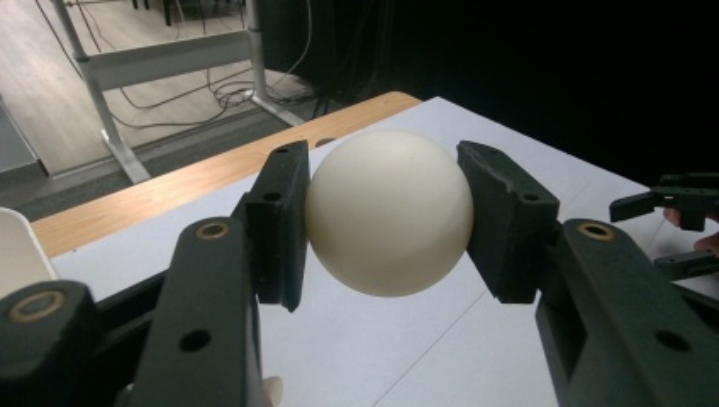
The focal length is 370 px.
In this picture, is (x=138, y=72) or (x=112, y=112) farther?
(x=112, y=112)

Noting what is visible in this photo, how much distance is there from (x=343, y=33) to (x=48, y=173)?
4.774 ft

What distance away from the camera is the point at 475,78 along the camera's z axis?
1411 millimetres

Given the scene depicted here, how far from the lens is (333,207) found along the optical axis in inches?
3.74

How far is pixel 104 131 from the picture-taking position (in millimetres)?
1814

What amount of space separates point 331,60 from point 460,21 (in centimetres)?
77.7

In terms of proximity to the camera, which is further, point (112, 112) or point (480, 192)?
point (112, 112)

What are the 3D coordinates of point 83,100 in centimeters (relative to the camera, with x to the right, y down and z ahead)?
(-158.9, -59.4, 210.6)

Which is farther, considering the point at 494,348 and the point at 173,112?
the point at 173,112

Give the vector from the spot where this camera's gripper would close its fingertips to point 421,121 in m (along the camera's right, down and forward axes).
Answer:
(0.099, -0.133, 0.507)

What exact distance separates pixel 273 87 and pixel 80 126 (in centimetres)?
105.9

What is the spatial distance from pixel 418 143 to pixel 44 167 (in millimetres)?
1971

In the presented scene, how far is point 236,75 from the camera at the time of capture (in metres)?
2.483

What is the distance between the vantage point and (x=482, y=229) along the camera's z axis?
0.317 ft

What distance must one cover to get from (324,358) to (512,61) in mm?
1273

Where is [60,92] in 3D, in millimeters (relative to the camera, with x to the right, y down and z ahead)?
(-1783, -664, 2176)

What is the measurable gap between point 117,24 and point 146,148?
2065 millimetres

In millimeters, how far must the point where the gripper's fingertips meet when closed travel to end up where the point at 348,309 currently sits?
239

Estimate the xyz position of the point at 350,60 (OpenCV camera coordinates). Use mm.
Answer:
(-46, -731, 1872)

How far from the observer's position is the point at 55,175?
1.559 meters

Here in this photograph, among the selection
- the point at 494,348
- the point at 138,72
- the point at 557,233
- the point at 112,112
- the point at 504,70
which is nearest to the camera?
the point at 557,233

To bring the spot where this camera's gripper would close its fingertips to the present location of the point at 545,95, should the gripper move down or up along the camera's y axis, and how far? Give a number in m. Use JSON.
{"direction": "up", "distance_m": 0.346}

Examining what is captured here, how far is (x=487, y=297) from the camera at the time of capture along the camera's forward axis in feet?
1.137

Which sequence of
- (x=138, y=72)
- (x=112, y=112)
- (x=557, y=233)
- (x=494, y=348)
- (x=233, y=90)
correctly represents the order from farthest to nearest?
1. (x=233, y=90)
2. (x=112, y=112)
3. (x=138, y=72)
4. (x=494, y=348)
5. (x=557, y=233)

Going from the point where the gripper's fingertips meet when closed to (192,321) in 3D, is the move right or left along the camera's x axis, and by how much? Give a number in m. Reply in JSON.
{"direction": "left", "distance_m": 0.030}

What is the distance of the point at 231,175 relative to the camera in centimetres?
50.6

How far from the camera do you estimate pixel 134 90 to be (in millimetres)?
2219
